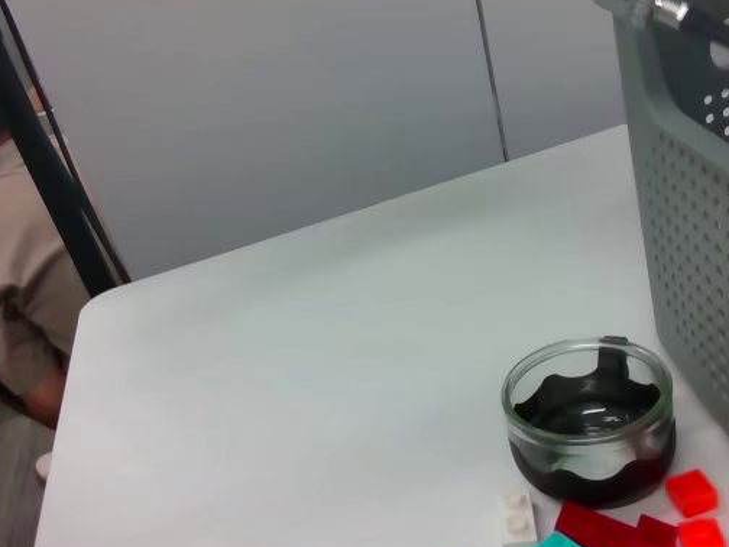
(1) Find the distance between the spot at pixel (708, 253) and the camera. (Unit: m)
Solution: 0.351
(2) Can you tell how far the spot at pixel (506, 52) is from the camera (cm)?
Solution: 77.1
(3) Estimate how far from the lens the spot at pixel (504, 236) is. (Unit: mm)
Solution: 620
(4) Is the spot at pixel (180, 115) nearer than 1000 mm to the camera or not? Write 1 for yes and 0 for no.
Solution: 1
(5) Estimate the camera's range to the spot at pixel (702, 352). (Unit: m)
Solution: 0.392
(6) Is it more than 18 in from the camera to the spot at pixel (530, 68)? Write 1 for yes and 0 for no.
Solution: 1
